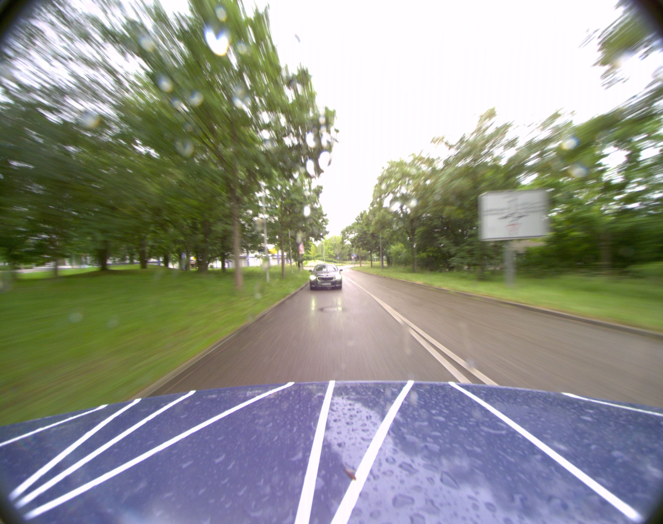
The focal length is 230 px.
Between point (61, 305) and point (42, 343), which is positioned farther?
point (61, 305)

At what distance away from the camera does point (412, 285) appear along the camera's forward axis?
14.8 meters

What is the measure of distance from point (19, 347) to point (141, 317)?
7.61ft

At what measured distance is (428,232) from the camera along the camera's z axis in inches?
1192

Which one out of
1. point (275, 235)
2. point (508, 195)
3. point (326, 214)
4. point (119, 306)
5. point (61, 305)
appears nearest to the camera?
point (61, 305)

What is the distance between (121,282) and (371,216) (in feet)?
69.5

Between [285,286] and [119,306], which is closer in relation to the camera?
[119,306]

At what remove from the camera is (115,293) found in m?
8.26

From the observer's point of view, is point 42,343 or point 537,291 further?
point 537,291

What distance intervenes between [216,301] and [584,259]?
26.7 m

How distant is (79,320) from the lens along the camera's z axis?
550 cm

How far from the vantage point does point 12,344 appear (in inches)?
168

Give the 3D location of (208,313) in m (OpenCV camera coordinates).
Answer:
(-3.79, 1.48, 7.08)

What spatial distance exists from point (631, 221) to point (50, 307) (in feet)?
79.1

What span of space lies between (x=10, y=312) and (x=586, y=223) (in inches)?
1029

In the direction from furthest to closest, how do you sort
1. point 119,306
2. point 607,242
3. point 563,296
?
1. point 607,242
2. point 563,296
3. point 119,306

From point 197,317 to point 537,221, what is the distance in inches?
515

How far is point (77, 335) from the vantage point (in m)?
4.65

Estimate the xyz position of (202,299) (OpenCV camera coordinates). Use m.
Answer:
(-5.09, 1.34, 9.07)

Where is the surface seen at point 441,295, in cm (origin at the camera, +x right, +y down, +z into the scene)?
(486, 138, 1042)

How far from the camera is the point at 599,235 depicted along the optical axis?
1509 cm

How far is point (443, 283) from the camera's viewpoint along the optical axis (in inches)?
528

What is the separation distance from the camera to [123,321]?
18.7 feet
